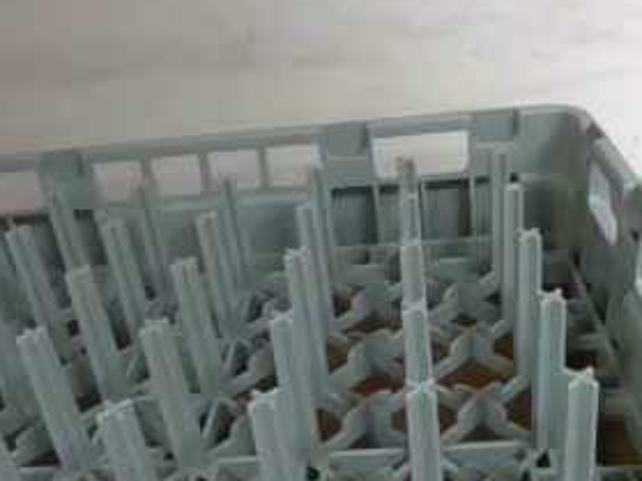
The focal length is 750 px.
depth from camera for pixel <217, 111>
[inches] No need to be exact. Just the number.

24

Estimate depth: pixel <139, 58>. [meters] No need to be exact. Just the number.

0.61

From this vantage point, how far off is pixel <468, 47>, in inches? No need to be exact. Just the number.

23

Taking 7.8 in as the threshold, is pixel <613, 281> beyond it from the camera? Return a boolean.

True

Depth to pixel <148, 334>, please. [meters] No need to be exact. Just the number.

0.31

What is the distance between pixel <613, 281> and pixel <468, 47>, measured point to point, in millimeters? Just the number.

270

